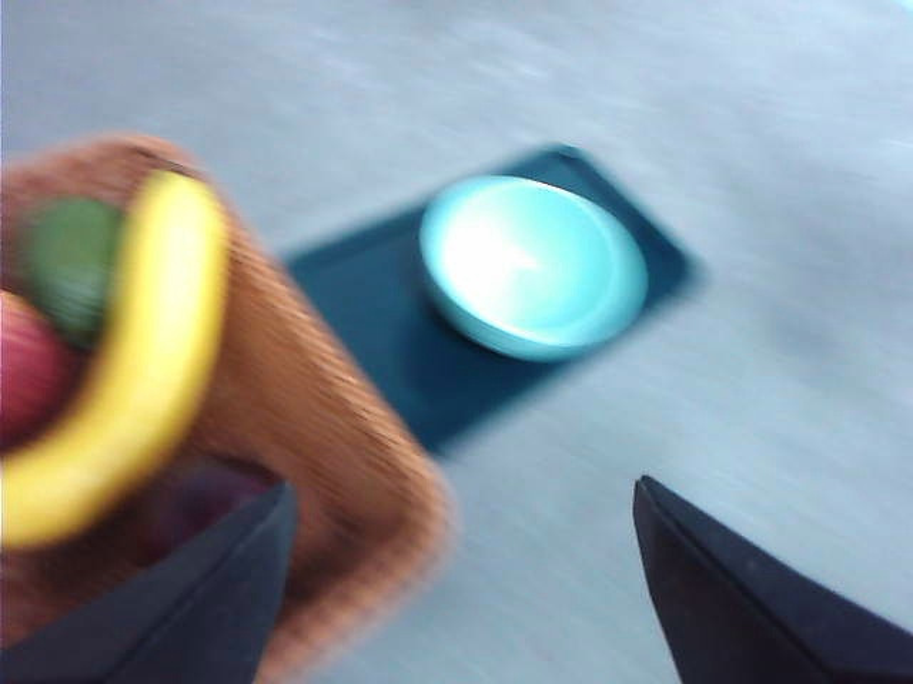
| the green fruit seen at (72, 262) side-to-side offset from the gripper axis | Left by 189 millimetres |
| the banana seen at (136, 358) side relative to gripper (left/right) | Left |
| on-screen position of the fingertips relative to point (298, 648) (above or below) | Above |
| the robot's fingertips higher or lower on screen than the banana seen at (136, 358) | Lower |
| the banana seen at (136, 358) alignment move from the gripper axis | Left by 151 millimetres, down by 39 millimetres |
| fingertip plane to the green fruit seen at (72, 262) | 198 millimetres |
